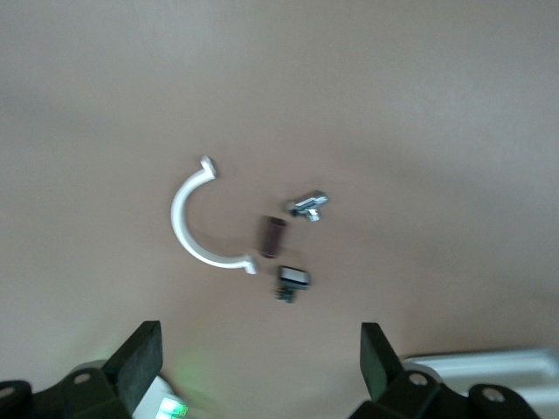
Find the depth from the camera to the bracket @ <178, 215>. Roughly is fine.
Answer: 21 inches or so.
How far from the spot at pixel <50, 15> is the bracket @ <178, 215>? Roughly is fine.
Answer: They're about 12 inches apart.
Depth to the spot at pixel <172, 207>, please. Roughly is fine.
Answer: Somewhere near 21 inches.
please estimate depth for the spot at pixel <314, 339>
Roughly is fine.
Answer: Looks like 25 inches.
